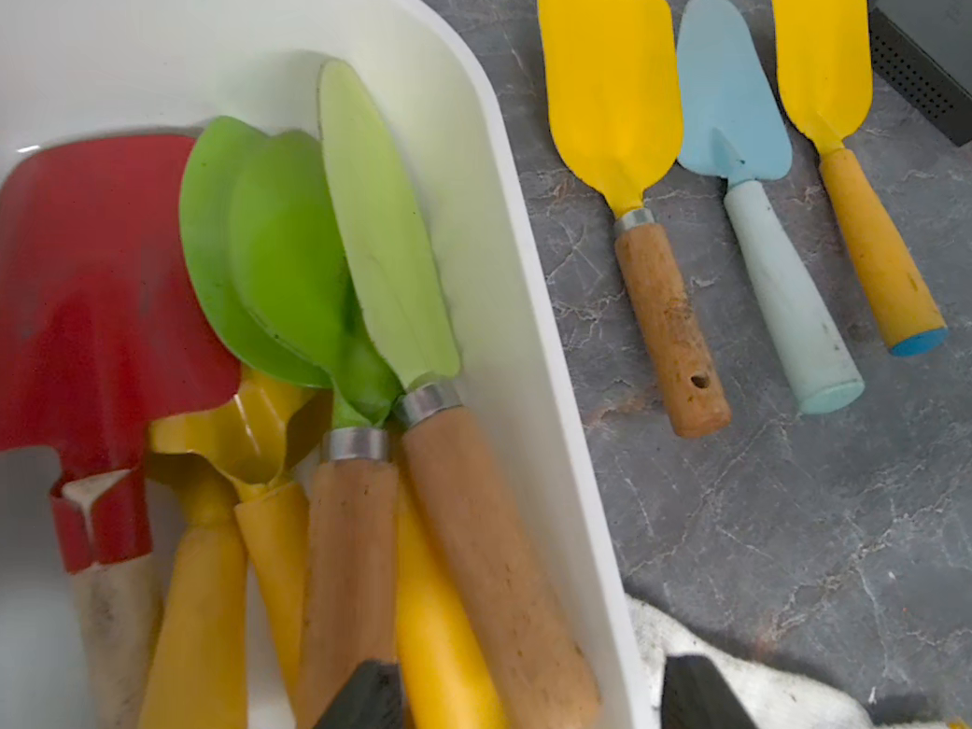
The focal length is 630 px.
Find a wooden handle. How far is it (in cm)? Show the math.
Position in the image: (697, 405)
Endpoints: (632, 228), (707, 434)
Size in the image = sqrt((707 - 632)^2 + (434 - 228)^2) = 219 px
Actual size ≈ 8.0 cm
Depth = focal length * actual size / size in the image = 630 * 8.0 / 219 = 23.0 cm
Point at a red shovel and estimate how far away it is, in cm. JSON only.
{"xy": [94, 351], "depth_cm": 15.7}
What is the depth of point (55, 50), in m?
0.17
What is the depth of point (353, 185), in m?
0.17
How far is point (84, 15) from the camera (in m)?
0.16
